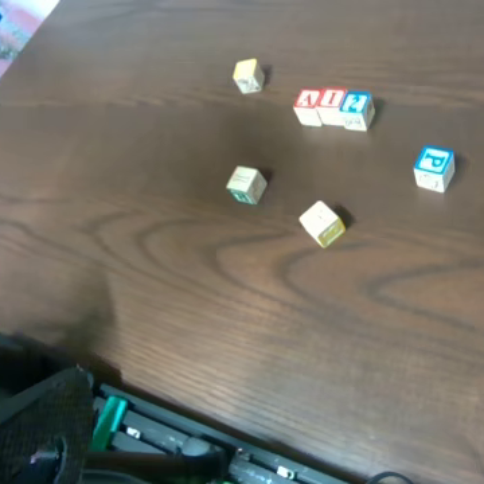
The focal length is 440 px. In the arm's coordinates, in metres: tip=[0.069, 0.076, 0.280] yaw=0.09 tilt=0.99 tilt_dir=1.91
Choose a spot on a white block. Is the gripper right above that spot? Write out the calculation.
White block: at (246, 183)
Where the gripper would land: (433, 461)
Error right in the picture ≈ -0.160 m
Error up in the picture ≈ 0.281 m
Picture right, in the arm's axes = (cos(yaw), sin(yaw)) = (cos(0.09), sin(0.09)) = (0.996, 0.090)
Picture up, in the arm's axes = (-sin(yaw), cos(yaw)) = (-0.090, 0.996)
Move = error right * picture right + error up * picture up = -0.160 * (0.996, 0.090) + 0.281 * (-0.090, 0.996) = (-0.185, 0.265) m
Goal = tip + move = (0.069, 0.076) + (-0.185, 0.265) = (-0.116, 0.341) m
Length of the move = sqrt((-0.185)^2 + 0.265^2) = 0.323 m
Lined up (within 0.02 m)? 0.323 >= 0.02, so no
